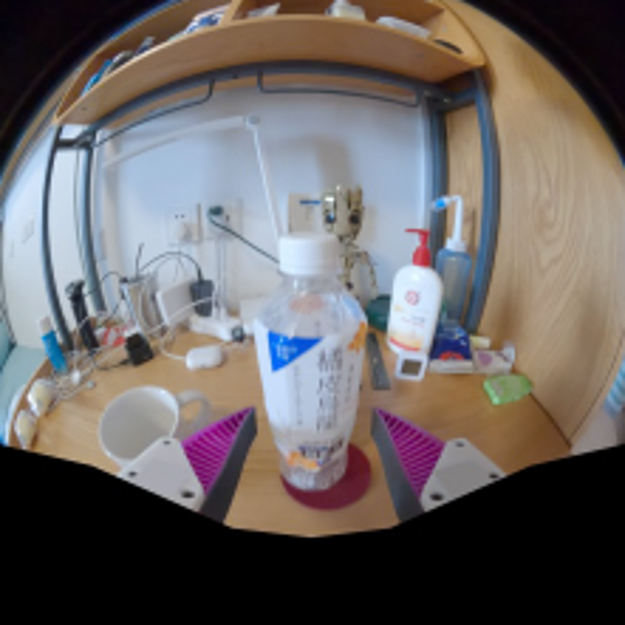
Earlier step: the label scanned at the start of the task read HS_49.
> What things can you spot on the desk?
I can see a drink bottle on a round coaster, a white mug, a pump bottle, a bottle with a bent spout, a metallic robot-like figure, a green packet and a tangle of cables.
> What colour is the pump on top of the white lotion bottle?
The pump is red.
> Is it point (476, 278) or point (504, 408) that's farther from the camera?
point (476, 278)
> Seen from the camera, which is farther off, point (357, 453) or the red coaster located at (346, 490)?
point (357, 453)
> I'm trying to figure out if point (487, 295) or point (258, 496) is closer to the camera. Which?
point (258, 496)
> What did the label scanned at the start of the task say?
The label scanned at the start read HS_49.
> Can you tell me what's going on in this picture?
A gripper with two purple-ribbed fingers is positioned around a clear plastic bottle on a cluttered wooden desk beneath a shelf.
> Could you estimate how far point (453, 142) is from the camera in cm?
36.6 cm
